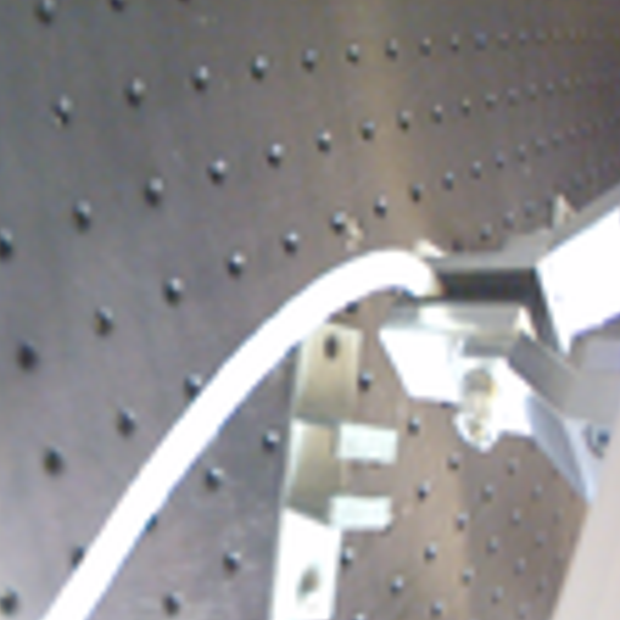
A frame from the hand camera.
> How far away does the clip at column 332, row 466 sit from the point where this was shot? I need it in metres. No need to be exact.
Roughly 0.22 metres
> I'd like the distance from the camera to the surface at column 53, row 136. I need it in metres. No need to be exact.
Roughly 0.16 metres
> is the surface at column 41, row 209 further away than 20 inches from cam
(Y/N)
N
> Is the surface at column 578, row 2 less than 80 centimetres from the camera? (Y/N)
Y
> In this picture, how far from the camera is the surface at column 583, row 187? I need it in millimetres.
Roughly 379 millimetres
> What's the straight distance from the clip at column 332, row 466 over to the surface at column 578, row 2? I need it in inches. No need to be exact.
Roughly 13 inches
